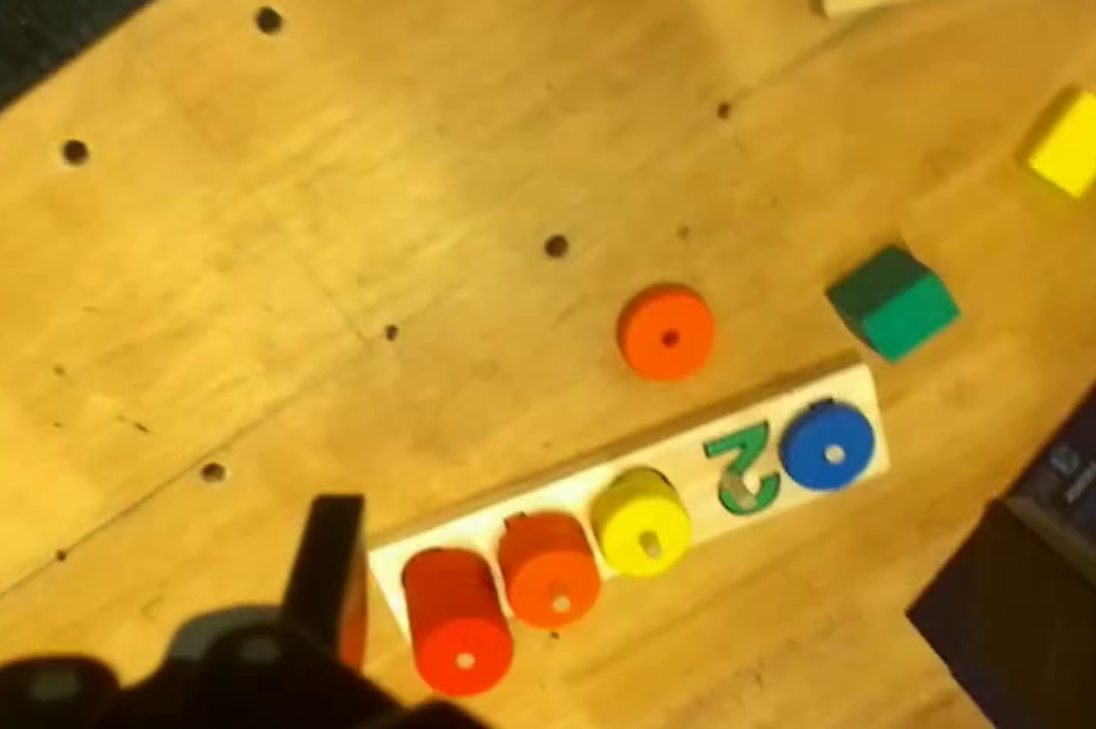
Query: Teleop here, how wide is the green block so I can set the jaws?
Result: Approximately 3.7 centimetres
